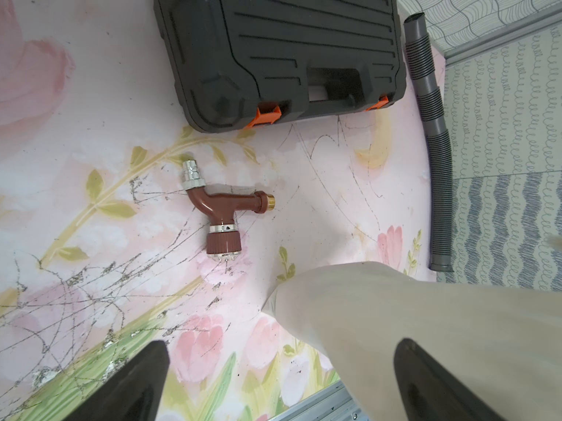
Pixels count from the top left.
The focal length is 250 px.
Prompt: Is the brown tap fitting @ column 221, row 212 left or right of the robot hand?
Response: left

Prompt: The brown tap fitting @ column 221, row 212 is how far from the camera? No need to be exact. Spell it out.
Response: twenty-seven centimetres

